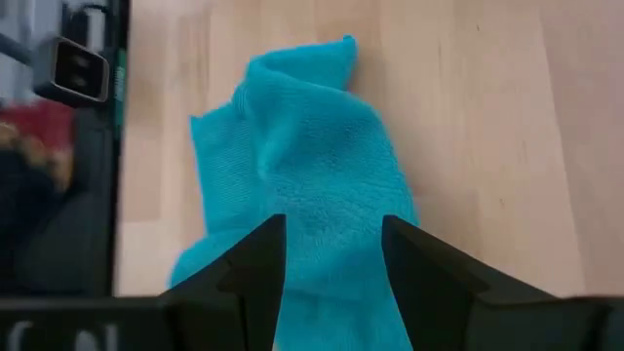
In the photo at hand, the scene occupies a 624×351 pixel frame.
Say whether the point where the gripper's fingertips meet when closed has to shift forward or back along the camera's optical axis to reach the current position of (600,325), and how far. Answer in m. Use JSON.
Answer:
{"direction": "back", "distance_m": 0.072}

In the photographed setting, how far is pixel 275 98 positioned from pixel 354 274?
0.361 ft

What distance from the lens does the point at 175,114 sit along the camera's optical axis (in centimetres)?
27.3

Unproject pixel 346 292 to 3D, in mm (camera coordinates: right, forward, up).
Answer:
(19, 177, -65)

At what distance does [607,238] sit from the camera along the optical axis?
16.7 centimetres

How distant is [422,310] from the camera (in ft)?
0.275

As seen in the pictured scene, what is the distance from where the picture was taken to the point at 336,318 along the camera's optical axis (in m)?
0.185

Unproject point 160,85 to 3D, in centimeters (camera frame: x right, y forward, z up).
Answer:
(-13.5, 28.3, 8.1)

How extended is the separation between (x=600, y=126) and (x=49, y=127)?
0.438m

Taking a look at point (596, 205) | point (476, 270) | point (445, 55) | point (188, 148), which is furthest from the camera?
point (188, 148)

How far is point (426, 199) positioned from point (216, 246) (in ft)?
0.453

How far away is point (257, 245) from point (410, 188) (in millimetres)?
145

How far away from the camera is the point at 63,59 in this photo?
0.851 feet

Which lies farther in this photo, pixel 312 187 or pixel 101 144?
pixel 101 144

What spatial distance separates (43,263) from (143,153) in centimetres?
14.4

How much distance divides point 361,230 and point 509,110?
11.6 cm

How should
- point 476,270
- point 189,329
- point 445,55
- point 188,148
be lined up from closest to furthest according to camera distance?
point 189,329 < point 476,270 < point 445,55 < point 188,148

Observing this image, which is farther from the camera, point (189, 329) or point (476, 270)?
point (476, 270)

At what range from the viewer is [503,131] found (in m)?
0.189

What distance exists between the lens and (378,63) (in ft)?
0.716

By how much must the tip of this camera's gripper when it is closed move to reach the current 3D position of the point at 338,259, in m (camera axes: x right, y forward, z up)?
(0.004, 0.062, -0.026)

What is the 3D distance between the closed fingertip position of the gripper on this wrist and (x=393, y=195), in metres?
0.073

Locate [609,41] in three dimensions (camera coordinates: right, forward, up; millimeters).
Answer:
(166, 177, 75)

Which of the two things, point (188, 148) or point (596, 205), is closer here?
point (596, 205)

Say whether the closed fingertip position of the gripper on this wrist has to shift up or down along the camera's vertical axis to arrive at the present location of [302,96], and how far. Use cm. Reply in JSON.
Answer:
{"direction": "up", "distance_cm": 6.5}

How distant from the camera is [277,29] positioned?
249mm

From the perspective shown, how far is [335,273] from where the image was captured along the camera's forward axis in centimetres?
17.3
